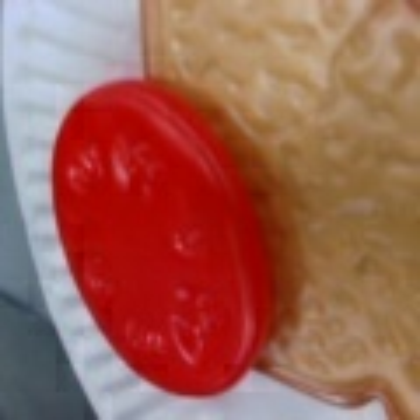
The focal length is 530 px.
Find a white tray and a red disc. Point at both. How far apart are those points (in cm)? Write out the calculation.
White tray: at (57, 50), depth ≈ 12.1 cm
Red disc: at (159, 229), depth ≈ 10.7 cm
Offset across the image ≈ 4.7 cm
Depth offset = 12.1 - 10.7 = 1.4 cm
Distance = √(offset across the image² + depth offset²) = √(4.7² + 1.4²) = 4.9 cm
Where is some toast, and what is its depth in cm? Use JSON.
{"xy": [316, 103], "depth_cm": 8.6}
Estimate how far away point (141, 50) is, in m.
0.117
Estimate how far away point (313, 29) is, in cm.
8.4
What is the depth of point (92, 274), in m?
0.125
